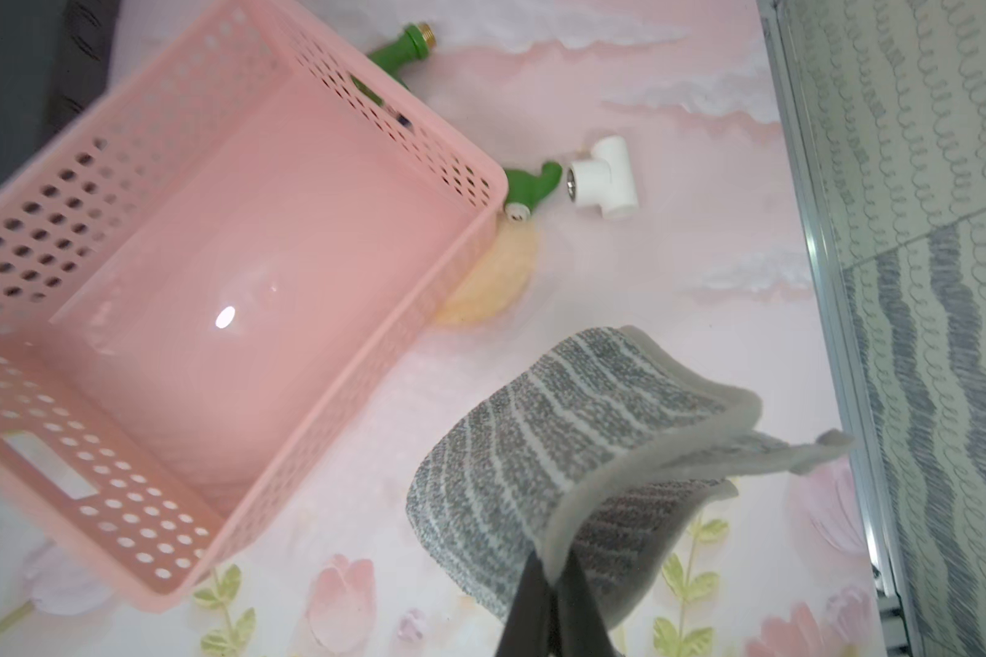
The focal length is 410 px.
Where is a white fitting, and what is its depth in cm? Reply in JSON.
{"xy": [601, 183], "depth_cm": 37.8}
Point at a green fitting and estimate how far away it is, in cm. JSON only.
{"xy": [531, 187], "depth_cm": 38.6}
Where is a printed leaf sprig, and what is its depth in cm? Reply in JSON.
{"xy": [679, 644], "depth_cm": 35.0}
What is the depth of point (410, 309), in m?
0.31
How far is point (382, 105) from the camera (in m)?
0.34
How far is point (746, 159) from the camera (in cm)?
44.2
